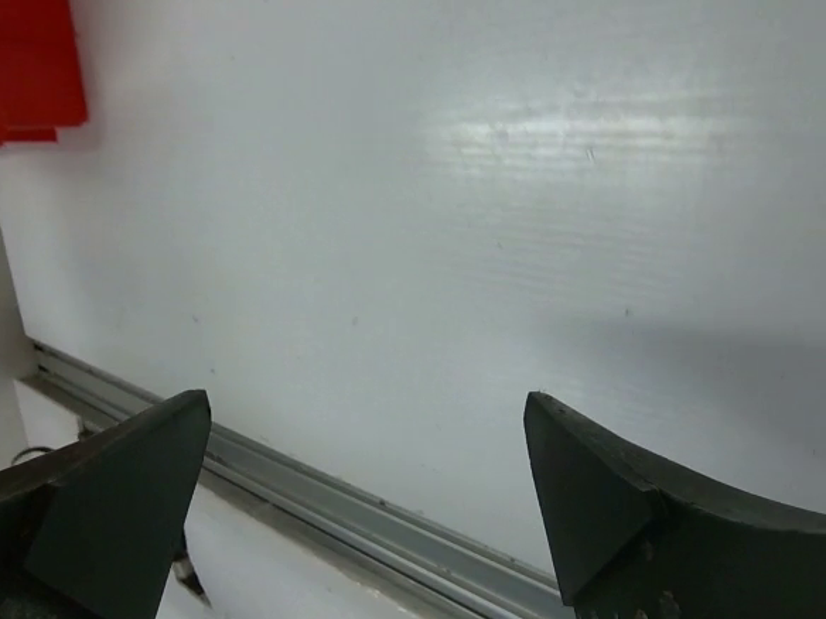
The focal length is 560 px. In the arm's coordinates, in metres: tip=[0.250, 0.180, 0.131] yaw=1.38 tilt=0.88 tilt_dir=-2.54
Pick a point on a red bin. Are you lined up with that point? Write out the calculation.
Red bin: at (0, 71)
Spot straight below the gripper: (552, 318)
Gap right in the image: about -0.375 m
Gap up in the image: about 0.123 m
Image right, in the arm's axes = (cos(yaw), sin(yaw)) = (cos(1.38), sin(1.38)) = (0.190, 0.982)
Image up, in the arm's axes = (-sin(yaw), cos(yaw)) = (-0.982, 0.190)
Move = gap right * image right + gap up * image up = -0.375 * (0.190, 0.982) + 0.123 * (-0.982, 0.190) = (-0.192, -0.345) m
New position = tip + move = (0.250, 0.180) + (-0.192, -0.345) = (0.058, -0.165) m
Length of the move = sqrt((-0.192)^2 + (-0.345)^2) = 0.395 m
Lined up (within 0.02 m)? 0.395 >= 0.02, so no
